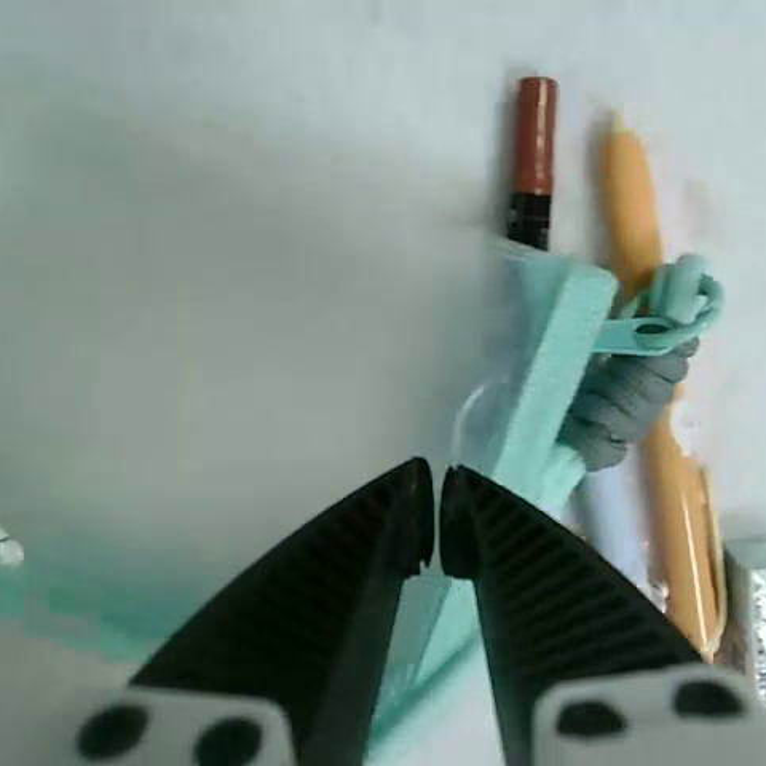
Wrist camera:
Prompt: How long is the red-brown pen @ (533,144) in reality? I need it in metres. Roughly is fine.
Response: 0.04 metres

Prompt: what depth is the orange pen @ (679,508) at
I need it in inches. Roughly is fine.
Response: 7 inches

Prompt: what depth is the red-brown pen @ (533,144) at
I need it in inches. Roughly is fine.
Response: 7 inches

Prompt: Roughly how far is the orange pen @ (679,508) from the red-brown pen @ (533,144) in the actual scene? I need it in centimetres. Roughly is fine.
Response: 9 centimetres

